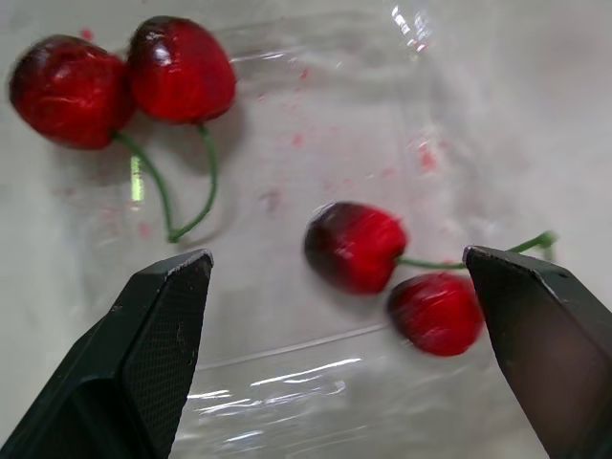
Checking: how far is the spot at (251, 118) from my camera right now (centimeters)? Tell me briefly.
The distance from the camera to the spot at (251, 118) is 12.9 cm.
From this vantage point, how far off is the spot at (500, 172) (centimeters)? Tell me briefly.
Along the camera's viewing axis, the spot at (500, 172) is 13.1 cm out.
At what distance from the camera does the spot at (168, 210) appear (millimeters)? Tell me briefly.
The range from the camera to the spot at (168, 210) is 126 mm.
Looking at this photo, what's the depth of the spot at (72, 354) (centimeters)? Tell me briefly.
The spot at (72, 354) appears at a camera distance of 6.0 cm.
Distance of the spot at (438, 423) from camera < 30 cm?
yep
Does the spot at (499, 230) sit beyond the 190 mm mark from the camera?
nope
